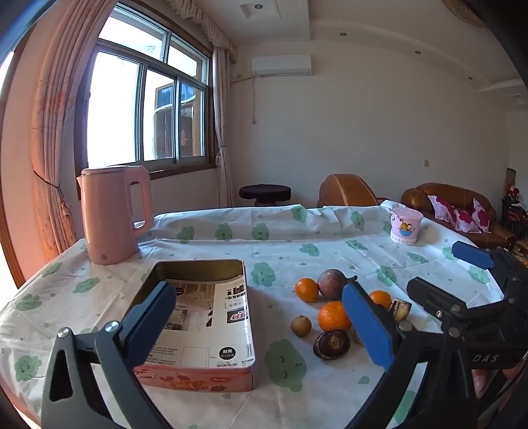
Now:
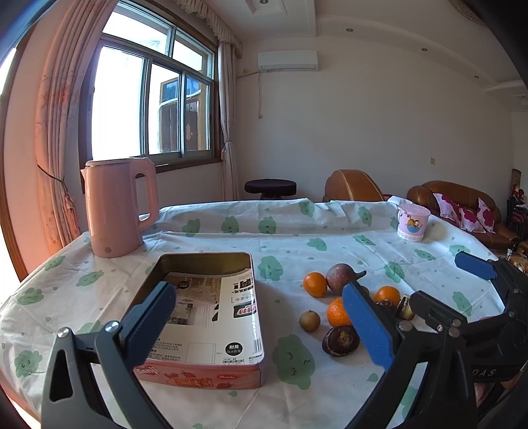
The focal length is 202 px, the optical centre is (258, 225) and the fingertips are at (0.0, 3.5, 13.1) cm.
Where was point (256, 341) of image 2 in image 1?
[248, 345]
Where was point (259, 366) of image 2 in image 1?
[251, 370]
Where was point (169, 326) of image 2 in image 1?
[165, 331]
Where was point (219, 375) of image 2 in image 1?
[212, 378]
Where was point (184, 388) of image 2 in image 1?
[179, 390]
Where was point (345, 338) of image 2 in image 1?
[335, 342]
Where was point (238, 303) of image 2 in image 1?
[231, 309]
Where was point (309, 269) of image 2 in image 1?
[300, 275]
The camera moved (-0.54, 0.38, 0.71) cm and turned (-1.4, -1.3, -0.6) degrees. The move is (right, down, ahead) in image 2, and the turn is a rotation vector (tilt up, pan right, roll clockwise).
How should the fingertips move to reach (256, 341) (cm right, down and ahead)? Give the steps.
In image 1: (248, 345)
Lens distortion: too large to triangulate
Depth by eye: about 19.8 cm
Right of the camera: about -0.2 cm
Down from the camera: about 12.8 cm
From the fingertips = (right, down, depth) - fingertips = (-0.2, 12.8, 19.8) - (0.0, 3.5, 13.1) = (-0.2, 9.3, 6.7) cm
Would the fingertips close on that exact spot? no
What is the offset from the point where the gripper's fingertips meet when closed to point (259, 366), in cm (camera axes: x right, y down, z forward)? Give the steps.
In image 1: (251, 370)
Lens distortion: too large to triangulate
Depth by eye: about 13.4 cm
Right of the camera: about 0.1 cm
Down from the camera: about 11.4 cm
From the fingertips = (right, down, depth) - fingertips = (0.1, 11.4, 13.4) - (0.0, 3.5, 13.1) = (0.1, 7.9, 0.3) cm
Would the fingertips close on that exact spot? no
